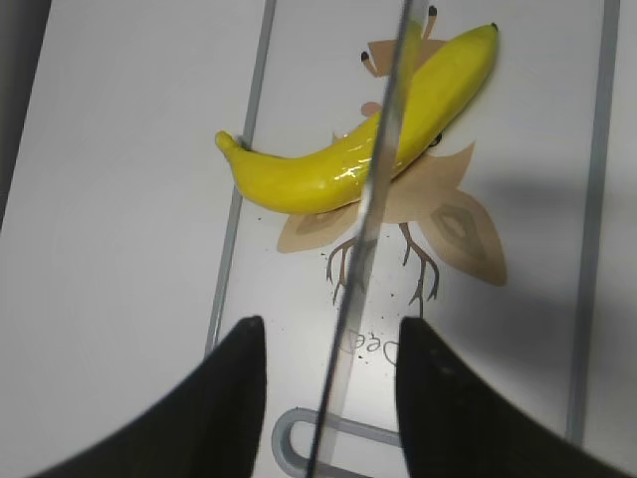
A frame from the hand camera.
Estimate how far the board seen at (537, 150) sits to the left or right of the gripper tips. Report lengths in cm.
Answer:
Right: 11.8 cm.
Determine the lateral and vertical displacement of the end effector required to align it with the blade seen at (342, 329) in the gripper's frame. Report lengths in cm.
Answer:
Right: 1.0 cm and down: 8.8 cm.
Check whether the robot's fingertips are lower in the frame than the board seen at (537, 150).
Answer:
Yes.
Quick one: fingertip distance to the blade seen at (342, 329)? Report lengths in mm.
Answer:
About 173 mm.
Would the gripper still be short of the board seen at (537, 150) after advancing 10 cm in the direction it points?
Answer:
Yes.
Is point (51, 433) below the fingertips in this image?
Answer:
Yes.
